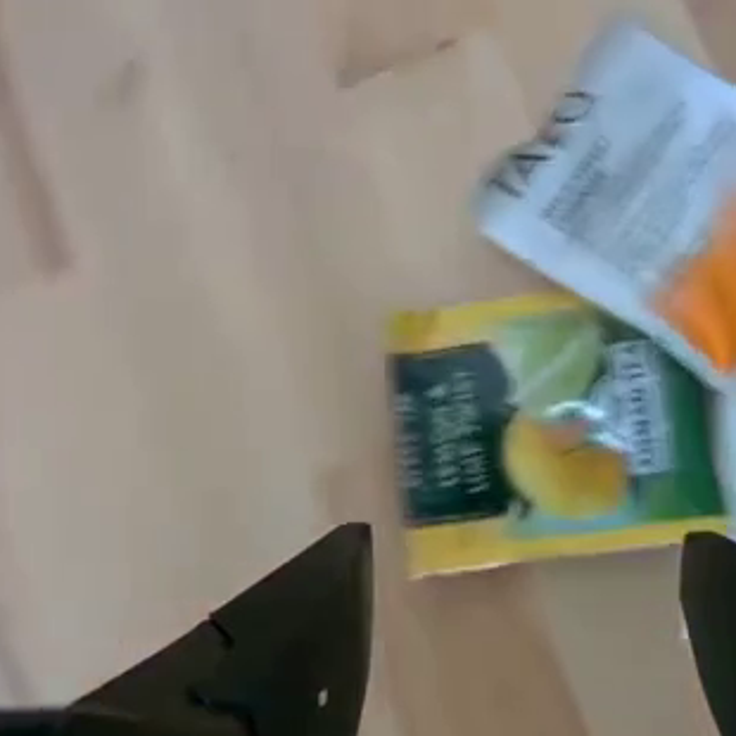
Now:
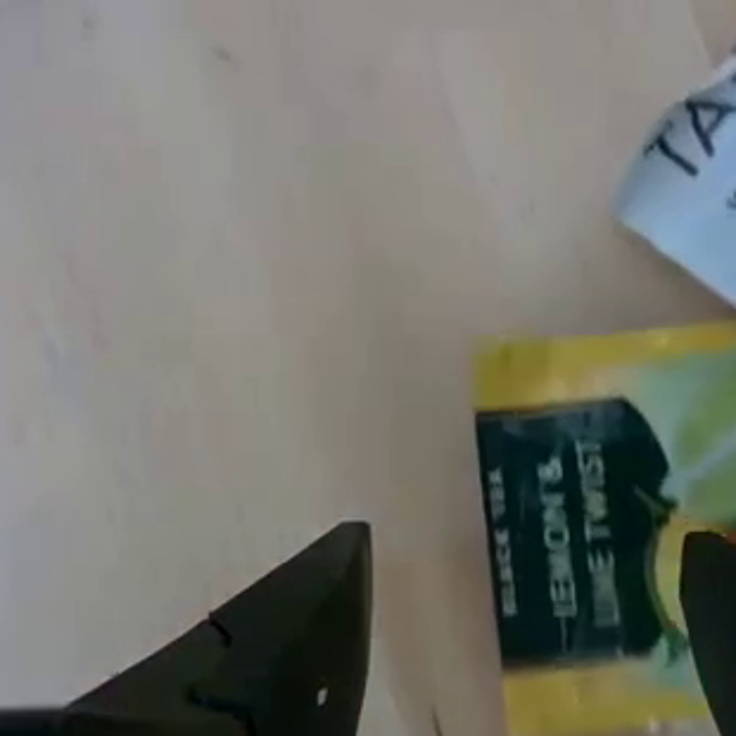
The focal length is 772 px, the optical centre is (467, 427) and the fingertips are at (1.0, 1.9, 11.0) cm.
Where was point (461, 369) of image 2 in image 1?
[379, 328]
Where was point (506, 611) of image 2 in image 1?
[409, 485]
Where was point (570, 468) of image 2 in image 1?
[450, 389]
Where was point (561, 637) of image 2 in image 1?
[445, 501]
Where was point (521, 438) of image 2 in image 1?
[417, 371]
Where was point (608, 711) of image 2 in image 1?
[479, 553]
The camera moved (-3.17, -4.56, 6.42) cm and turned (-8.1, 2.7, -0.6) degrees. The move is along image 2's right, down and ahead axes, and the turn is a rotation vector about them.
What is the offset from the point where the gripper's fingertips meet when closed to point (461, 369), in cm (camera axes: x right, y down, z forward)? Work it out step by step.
In image 1: (379, 328)
Lens distortion: small
With the camera's turn undone = (379, 328) rotated by (8.1, -2.7, 0.6) degrees = (340, 212)
Disparity in y = 212 - 369 = -157 px
Pixels from centre = 212 - 427 = -215 px
Depth = (focal length * move down - pixels from centre * move ahead) / disparity = (772 * (-4.56) - (-215) * 6.42) / (-157) = (-3520.32 - (-1380.3)) / (-157) = -2140.02 / (-157) = 13.6 cm
Right of the camera = (x - centre x) * depth / focal length = (461 - 467) * 13.6 / 772 = -0.1 cm
Down from the camera = (y - centre y) * depth / focal length = (369 - 427) * 13.6 / 772 = -1.0 cm
Offset = (right, down, depth) - fingertips = (-0.1, -1.0, 13.6) - (1.0, 1.9, 11.0) = (-1.1, -2.9, 2.6) cm
Would the fingertips close on that exact spot? no
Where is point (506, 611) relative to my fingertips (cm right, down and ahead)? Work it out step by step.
In image 1: (409, 485)
Lens distortion: small
With the camera's turn undone = (409, 485) rotated by (8.1, -2.7, 0.6) degrees = (372, 375)
Disparity in y = 375 - 611 = -236 px
Pixels from centre = 375 - 427 = -52 px
Depth = (focal length * move down - pixels from centre * move ahead) / disparity = (772 * (-4.56) - (-52) * 6.42) / (-236) = (-3520.32 - (-333.84)) / (-236) = -3186.48 / (-236) = 13.5 cm
Right of the camera = (x - centre x) * depth / focal length = (506 - 467) * 13.5 / 772 = 0.7 cm
Down from the camera = (y - centre y) * depth / focal length = (611 - 427) * 13.5 / 772 = 3.2 cm
Offset = (right, down, depth) - fingertips = (0.7, 3.2, 13.5) - (1.0, 1.9, 11.0) = (-0.3, 1.3, 2.5) cm
Would the fingertips close on that exact spot? no
